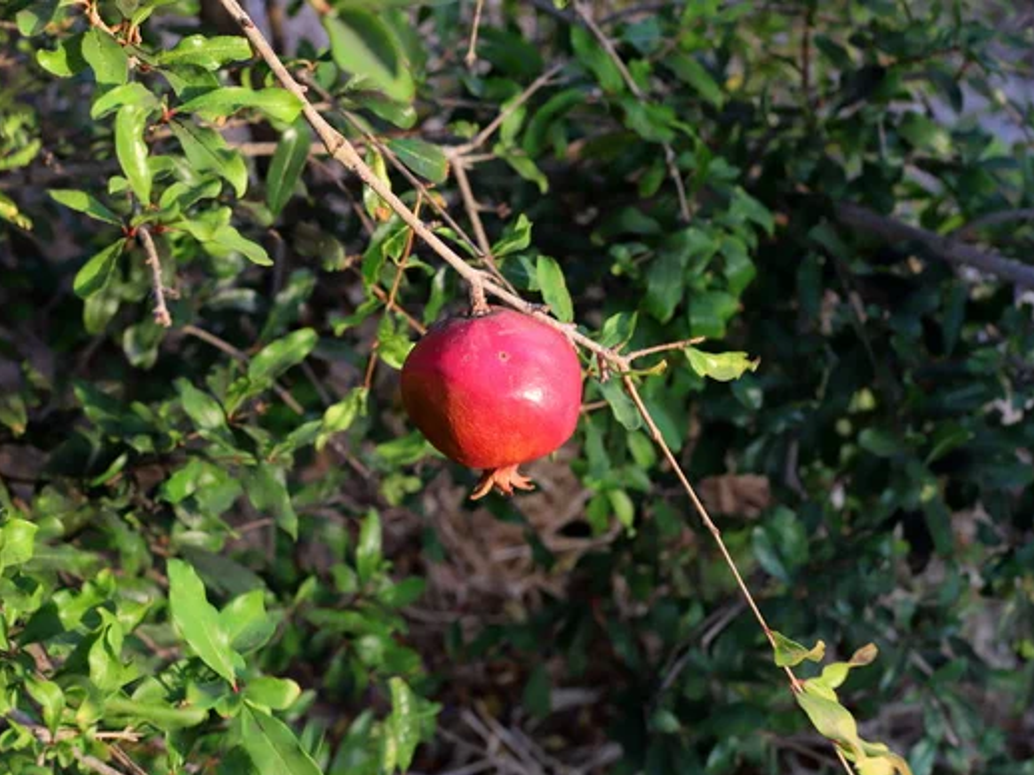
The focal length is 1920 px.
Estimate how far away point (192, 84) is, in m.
0.92
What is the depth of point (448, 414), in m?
0.83
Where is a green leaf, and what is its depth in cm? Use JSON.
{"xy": [244, 100], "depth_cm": 89.5}
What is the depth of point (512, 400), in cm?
81.7
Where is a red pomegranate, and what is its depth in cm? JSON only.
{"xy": [494, 392], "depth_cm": 81.8}
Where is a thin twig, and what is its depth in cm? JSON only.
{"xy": [721, 548], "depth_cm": 83.2}
